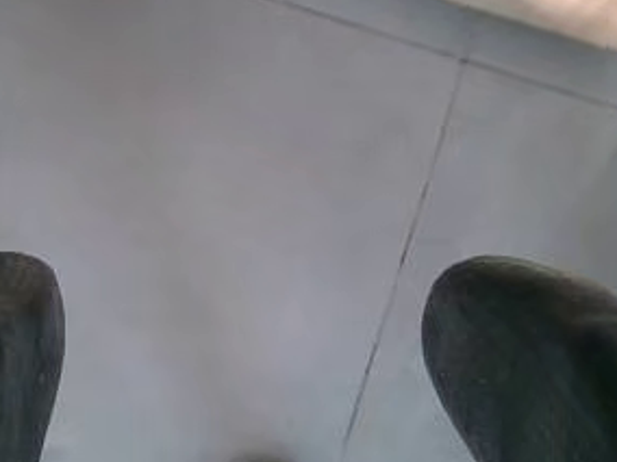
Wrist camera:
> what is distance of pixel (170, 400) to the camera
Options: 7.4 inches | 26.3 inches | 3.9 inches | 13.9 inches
26.3 inches
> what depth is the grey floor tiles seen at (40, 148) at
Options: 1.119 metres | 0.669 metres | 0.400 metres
0.669 metres
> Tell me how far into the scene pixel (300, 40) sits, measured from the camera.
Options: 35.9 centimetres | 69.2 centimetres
69.2 centimetres
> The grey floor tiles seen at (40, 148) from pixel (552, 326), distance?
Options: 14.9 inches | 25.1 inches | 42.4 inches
25.1 inches
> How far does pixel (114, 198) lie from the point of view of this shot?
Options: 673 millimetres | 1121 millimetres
673 millimetres
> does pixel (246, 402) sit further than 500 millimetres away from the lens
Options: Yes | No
Yes
